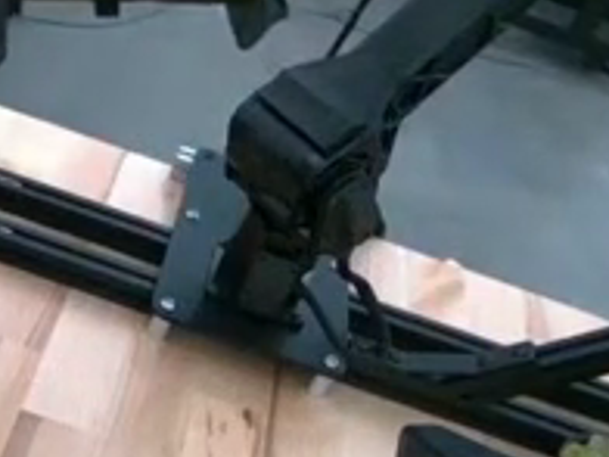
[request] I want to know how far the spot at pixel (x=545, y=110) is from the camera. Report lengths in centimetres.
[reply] 365.6
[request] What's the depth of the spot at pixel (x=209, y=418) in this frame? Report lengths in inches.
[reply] 23.2
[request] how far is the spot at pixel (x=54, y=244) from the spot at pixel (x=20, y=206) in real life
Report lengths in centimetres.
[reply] 4.4
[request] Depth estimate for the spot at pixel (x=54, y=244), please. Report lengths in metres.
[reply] 0.640
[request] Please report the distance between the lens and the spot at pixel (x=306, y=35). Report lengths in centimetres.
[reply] 333.3
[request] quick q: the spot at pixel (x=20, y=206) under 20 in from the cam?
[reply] no
